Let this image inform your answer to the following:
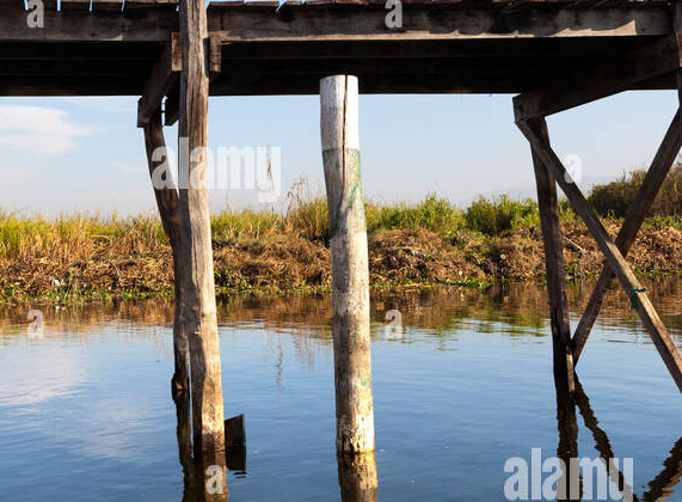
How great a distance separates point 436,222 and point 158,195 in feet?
59.4

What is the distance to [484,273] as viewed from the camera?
24.1 meters

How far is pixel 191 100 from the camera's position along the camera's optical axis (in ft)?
22.6

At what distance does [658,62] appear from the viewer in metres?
8.00

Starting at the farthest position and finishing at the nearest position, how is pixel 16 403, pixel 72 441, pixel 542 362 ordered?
pixel 542 362
pixel 16 403
pixel 72 441

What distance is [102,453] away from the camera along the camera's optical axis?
25.6 feet

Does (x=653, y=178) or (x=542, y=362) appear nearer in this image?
(x=653, y=178)

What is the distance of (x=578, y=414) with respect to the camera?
30.9 ft

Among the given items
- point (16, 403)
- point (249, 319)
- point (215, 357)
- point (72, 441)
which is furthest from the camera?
point (249, 319)

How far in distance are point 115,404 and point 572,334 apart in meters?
5.36

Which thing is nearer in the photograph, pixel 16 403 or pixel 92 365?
pixel 16 403

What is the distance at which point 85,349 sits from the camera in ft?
44.0

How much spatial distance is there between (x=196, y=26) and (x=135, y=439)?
3774 millimetres

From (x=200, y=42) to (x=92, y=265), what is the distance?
15.9 meters

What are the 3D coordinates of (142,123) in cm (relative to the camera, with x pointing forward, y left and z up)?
(934, 204, 131)

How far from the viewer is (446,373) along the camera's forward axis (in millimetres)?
11342

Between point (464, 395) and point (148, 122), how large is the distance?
437 cm

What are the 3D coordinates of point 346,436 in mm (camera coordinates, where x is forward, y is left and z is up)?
(6939, -28, -1363)

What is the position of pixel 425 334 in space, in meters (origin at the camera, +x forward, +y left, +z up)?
(14.75, -1.27, -1.28)

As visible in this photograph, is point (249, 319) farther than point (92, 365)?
Yes

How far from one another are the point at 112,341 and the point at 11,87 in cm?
620

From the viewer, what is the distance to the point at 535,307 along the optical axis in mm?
18122

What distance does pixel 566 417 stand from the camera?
9194mm
